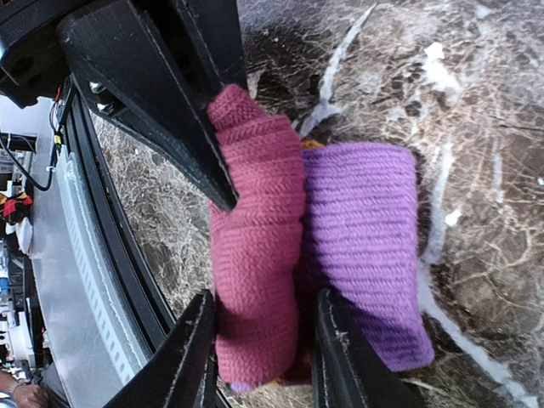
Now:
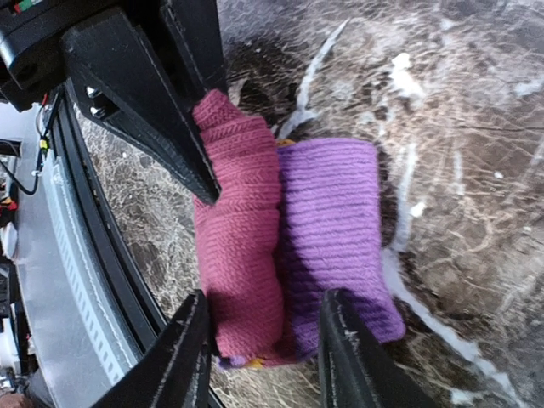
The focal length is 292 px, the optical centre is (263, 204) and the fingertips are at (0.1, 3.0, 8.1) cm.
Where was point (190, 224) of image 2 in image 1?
[204, 226]
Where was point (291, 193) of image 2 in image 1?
[317, 204]
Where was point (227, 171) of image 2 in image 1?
[245, 177]
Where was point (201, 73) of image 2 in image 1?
[217, 65]
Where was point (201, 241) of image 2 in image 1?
[214, 252]
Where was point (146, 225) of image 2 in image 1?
[158, 225]
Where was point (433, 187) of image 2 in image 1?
[470, 193]
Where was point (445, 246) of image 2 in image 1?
[482, 260]
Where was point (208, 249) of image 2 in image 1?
[220, 265]
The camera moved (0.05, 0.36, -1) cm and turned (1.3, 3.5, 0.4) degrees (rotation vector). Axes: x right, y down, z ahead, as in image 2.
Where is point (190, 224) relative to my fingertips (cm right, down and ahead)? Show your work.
Same point in image 1: (204, 226)
Lens distortion: too large to triangulate
Depth ≈ 14.7 cm
Right of the camera = (x - centre x) * depth / focal length = (190 - 263) * 14.7 / 292 = -3.7 cm
Down from the camera = (y - centre y) * depth / focal length = (224 - 204) * 14.7 / 292 = 1.0 cm
From the fingertips = (right, down, depth) - fingertips = (-3.7, 1.0, 14.7) - (0.1, 3.0, 8.1) = (-3.8, -2.0, 6.6) cm
If I closed now, would that point be between the fingertips? no
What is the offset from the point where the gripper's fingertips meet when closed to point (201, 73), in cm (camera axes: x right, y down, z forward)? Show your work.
Same point in image 1: (217, 65)
Lens distortion: too large to triangulate
Depth ≈ 8.6 cm
Right of the camera ≈ -2.0 cm
Down from the camera ≈ -4.2 cm
From the fingertips = (right, down, depth) - fingertips = (-2.0, -4.2, 8.6) - (0.1, 3.0, 8.1) = (-2.1, -7.2, 0.5) cm
If I closed now, would that point be between the fingertips? no
